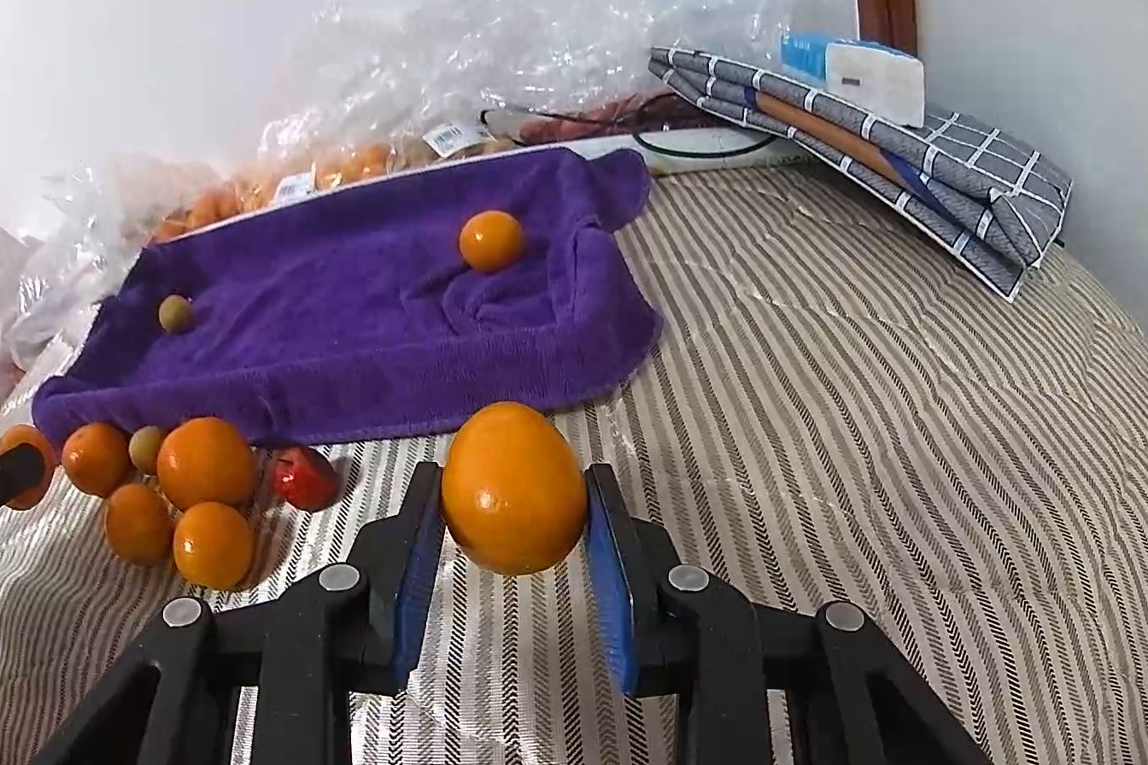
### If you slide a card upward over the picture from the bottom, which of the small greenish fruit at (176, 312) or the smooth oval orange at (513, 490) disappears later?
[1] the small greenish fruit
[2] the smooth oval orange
1

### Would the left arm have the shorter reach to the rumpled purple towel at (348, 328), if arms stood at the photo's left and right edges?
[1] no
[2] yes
2

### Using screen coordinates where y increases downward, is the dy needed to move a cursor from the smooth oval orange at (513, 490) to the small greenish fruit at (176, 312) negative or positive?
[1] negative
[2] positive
1

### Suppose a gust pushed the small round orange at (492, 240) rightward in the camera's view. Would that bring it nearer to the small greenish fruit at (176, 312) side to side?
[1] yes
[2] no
2

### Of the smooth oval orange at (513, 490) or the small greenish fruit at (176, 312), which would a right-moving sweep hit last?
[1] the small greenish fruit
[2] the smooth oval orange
2

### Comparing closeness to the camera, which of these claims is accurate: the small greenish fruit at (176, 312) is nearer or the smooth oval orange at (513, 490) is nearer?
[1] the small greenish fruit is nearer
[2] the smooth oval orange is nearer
2

